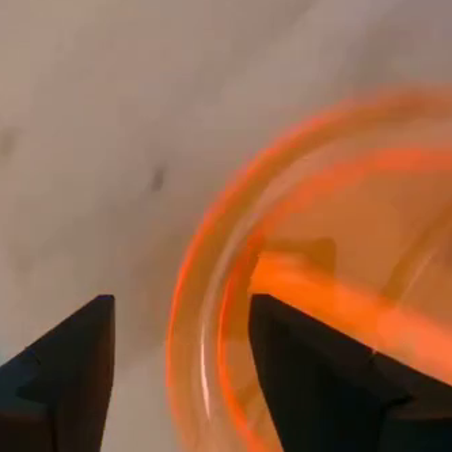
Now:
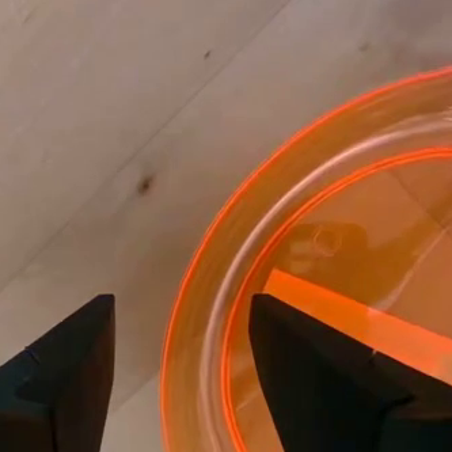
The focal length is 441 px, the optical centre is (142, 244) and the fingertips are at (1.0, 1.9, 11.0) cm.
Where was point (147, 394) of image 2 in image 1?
[152, 363]
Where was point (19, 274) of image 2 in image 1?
[49, 253]
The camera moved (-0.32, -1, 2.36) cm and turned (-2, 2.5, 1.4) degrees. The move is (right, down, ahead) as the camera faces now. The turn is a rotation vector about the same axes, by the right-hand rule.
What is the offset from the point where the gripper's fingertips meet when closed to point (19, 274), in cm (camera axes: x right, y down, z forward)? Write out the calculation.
Match in image 1: (49, 253)
Lens distortion: small
With the camera's turn undone = (49, 253) rotated by (2, -2.5, -1.4) degrees = (29, 240)
Shift in y = 240 - 274 = -34 px
Pixels from centre = 240 - 244 = -4 px
Depth = (focal length * move down - pixels from centre * move ahead) / shift = (441 * (-1) - (-4) * 2.36) / (-34) = (-441 - (-9.44)) / (-34) = -431.56 / (-34) = 12.7 cm
Right of the camera = (x - centre x) * depth / focal length = (19 - 142) * 12.7 / 441 = -3.5 cm
Down from the camera = (y - centre y) * depth / focal length = (274 - 244) * 12.7 / 441 = 0.9 cm
Offset = (right, down, depth) - fingertips = (-3.5, 0.9, 12.7) - (1.0, 1.9, 11.0) = (-4.5, -1.0, 1.7) cm
If I closed now, would that point be between the fingertips? no
